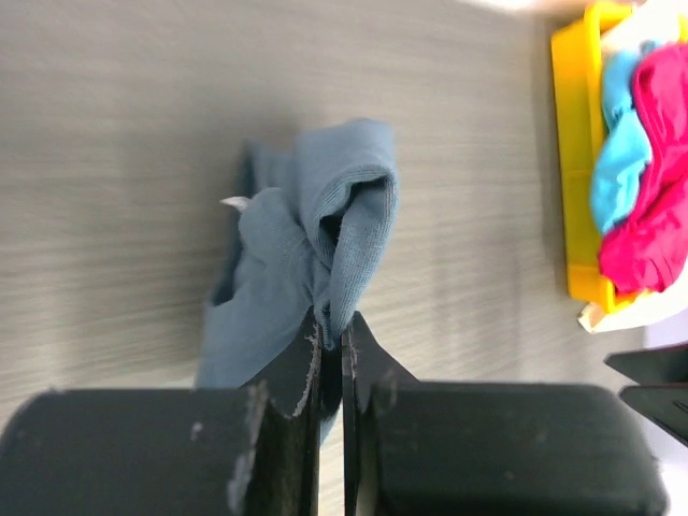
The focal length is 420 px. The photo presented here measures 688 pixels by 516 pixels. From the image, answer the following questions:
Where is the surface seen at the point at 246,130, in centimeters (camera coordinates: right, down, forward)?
(-7.7, -10.1, 32.9)

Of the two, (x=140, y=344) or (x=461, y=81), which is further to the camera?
(x=461, y=81)

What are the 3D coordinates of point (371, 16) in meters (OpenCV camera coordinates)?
(0.024, -0.223, 0.383)

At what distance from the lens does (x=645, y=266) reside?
518 millimetres

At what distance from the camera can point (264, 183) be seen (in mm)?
322

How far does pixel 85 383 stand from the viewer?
0.924 feet

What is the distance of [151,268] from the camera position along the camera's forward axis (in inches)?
11.77

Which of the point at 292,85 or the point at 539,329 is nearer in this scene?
the point at 292,85

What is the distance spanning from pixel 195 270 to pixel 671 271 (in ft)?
1.941

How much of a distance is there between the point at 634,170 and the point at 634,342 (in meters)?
0.376

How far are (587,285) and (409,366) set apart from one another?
285 mm

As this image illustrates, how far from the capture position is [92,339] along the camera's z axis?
0.282 metres

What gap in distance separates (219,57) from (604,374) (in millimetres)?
691

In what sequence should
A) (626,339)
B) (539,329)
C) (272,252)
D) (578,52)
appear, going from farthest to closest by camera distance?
1. (626,339)
2. (539,329)
3. (578,52)
4. (272,252)

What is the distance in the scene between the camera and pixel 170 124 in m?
0.300

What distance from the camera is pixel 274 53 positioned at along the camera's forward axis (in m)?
0.338

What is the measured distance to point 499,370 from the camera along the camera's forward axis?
51.6 cm

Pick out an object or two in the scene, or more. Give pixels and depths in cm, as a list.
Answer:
- turquoise t-shirt (622, 151): 46.6 cm
